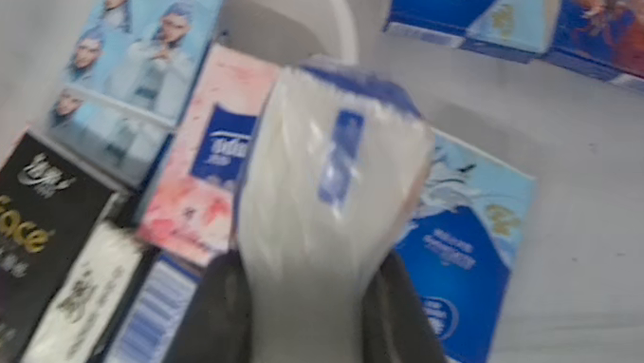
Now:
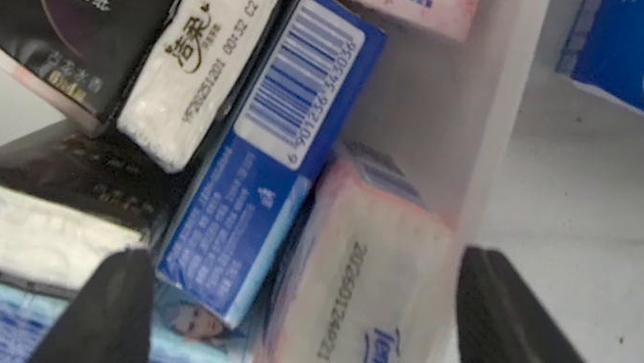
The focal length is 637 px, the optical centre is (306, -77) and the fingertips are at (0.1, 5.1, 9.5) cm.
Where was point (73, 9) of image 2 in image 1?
out of view
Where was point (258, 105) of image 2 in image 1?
[123, 345]
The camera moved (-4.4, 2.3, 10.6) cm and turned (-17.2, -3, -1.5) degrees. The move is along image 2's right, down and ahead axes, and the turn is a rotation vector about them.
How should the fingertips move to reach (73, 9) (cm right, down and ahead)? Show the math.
Match in image 1: out of view, so can't triangulate
Depth ≈ 16.5 cm
Right of the camera = (x - centre x) × depth / focal length = (73 - 306) × 16.5 / 637 = -6.0 cm
Down from the camera = (y - centre y) × depth / focal length = (9 - (-77)) × 16.5 / 637 = 2.2 cm
Offset = (right, down, depth) - fingertips = (-6.0, 2.2, 16.5) - (0.1, 5.1, 9.5) = (-6.1, -2.9, 7.0) cm
Would closing now pinch that exact spot? no
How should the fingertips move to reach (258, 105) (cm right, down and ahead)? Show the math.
Match in image 1: (123, 345)
Lens distortion: small
With the camera's turn undone = (123, 345) rotated by (17.2, 3, 1.5) degrees = (173, 103)
Shift in x = 173 - 258 = -85 px
Pixels from centre = 173 - 306 = -133 px
Depth = (focal length × move right - pixels from centre × move ahead) / shift = (637 × (-4.4) - (-133) × 10.6) / (-85) = (-2802.8 - (-1409.8)) / (-85) = -1393 / (-85) = 16.4 cm
Right of the camera ≈ -1.2 cm
Down from the camera ≈ 4.4 cm
Offset = (right, down, depth) - fingertips = (-1.2, 4.4, 16.4) - (0.1, 5.1, 9.5) = (-1.3, -0.7, 6.9) cm
Would closing now pinch that exact spot? no
